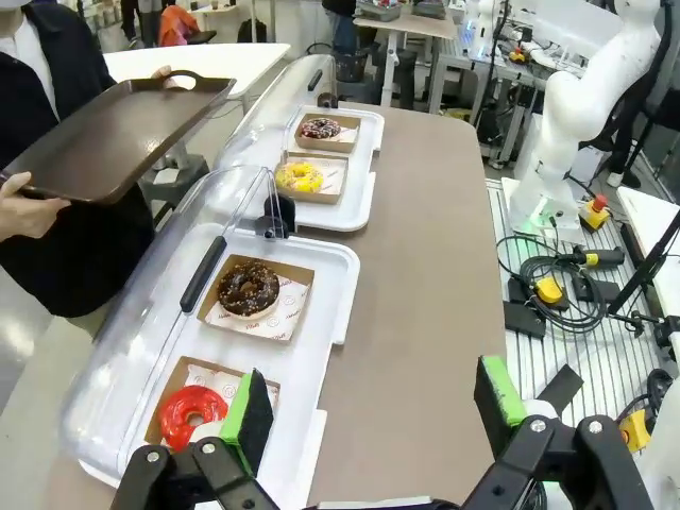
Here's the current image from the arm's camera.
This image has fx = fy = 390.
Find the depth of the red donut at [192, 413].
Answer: 0.424 m
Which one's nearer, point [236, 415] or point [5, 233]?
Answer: point [236, 415]
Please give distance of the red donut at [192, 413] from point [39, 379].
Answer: 1.454 m
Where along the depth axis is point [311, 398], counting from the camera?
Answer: 0.470 m
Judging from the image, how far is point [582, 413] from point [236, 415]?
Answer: 0.754 m
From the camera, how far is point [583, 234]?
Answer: 0.939 m
